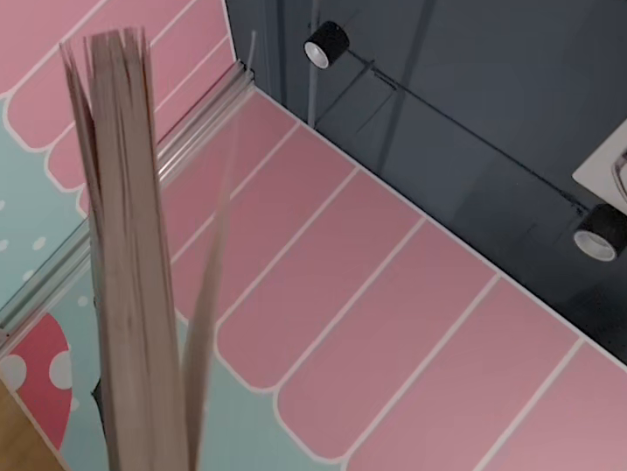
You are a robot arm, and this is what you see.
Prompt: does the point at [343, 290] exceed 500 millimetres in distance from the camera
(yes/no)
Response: Yes

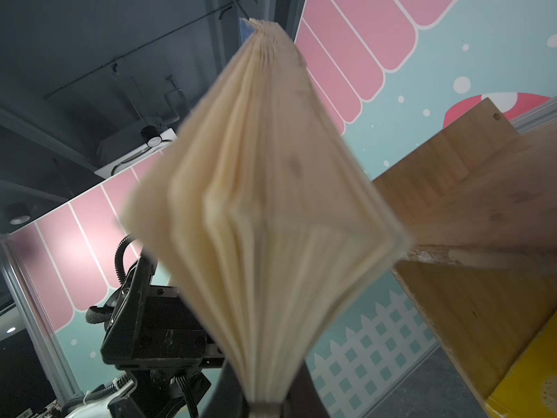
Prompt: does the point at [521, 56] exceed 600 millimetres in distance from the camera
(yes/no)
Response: No

